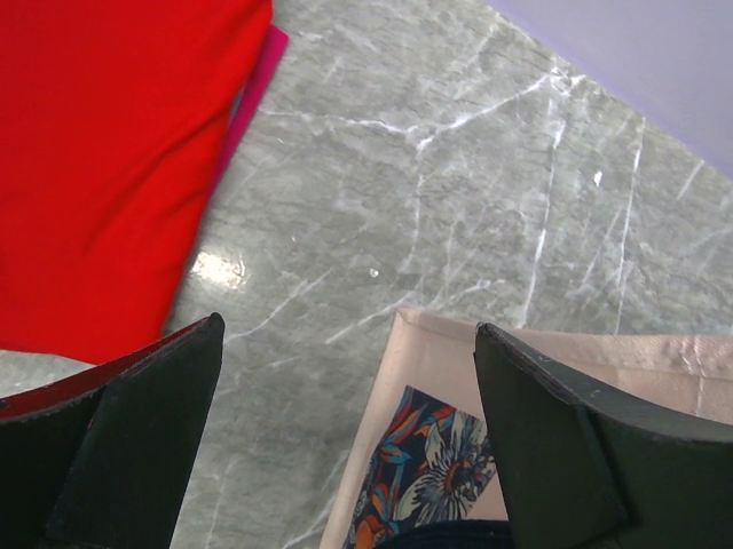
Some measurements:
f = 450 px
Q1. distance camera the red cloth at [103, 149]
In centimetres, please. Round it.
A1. It's roughly 25 cm from the lens.

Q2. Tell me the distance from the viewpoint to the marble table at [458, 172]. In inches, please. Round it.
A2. Close to 15 in.

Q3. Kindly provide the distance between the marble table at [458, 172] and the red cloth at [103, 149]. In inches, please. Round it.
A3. Approximately 11 in.

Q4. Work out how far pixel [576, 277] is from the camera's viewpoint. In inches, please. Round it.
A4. Maybe 17 in.

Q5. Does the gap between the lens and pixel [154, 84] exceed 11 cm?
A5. Yes

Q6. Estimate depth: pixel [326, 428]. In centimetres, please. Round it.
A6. Estimated at 34 cm.

